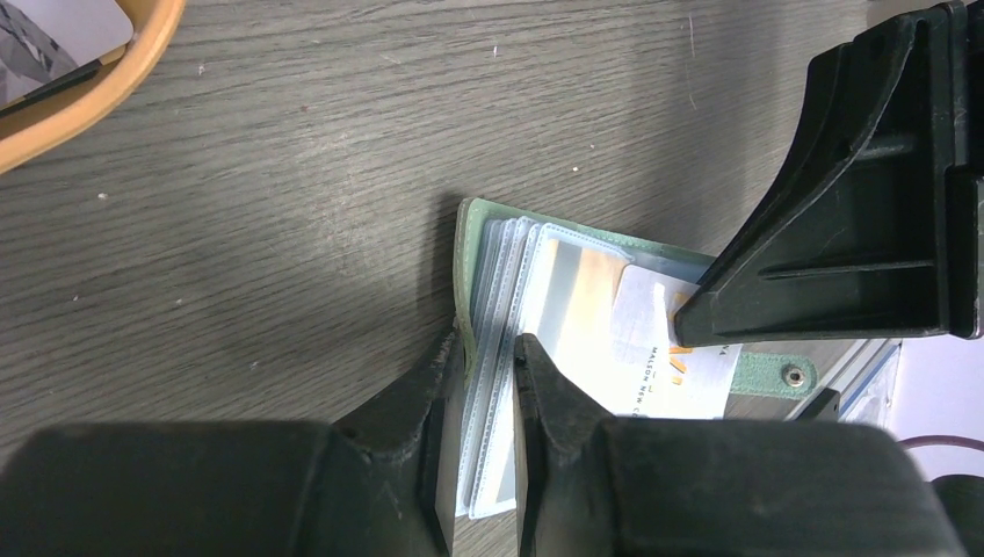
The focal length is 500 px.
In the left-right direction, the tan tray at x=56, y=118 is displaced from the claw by 0.050 metres left.
